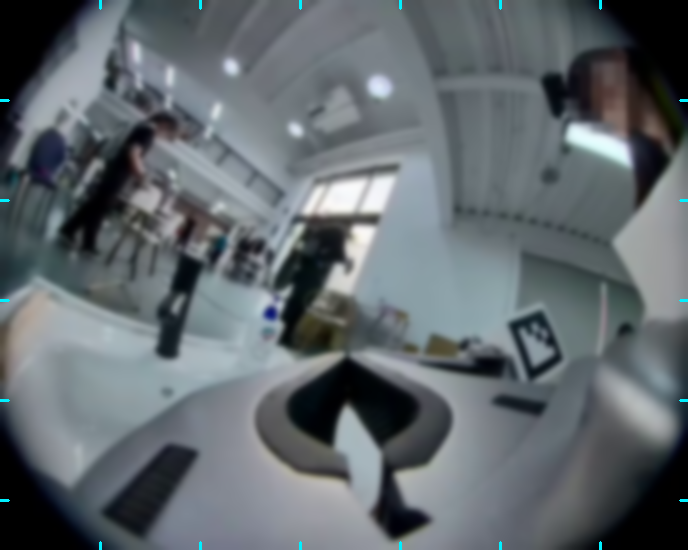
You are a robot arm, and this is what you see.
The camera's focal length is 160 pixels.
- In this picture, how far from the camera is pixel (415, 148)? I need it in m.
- 3.21 m
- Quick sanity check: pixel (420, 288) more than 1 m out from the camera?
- yes
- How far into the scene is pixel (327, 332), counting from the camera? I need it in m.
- 2.16 m
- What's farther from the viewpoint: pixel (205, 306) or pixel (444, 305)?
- pixel (444, 305)
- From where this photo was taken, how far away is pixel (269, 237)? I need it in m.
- 5.07 m
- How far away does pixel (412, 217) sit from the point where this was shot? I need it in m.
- 2.66 m
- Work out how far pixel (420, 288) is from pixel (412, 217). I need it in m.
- 1.29 m
